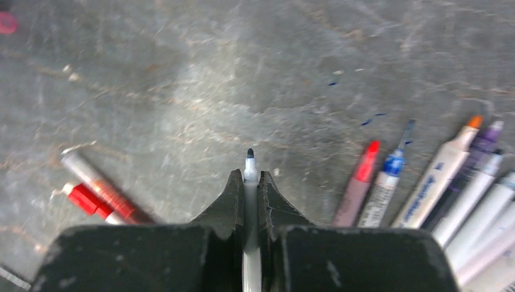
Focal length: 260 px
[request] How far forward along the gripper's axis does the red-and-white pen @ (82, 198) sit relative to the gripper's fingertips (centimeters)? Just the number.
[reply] 1.5
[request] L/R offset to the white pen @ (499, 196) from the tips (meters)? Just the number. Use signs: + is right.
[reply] 0.145
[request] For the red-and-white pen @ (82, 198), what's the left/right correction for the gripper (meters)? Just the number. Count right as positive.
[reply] -0.132
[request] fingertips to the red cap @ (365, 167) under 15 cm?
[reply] Yes.
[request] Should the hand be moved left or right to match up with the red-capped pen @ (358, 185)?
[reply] right
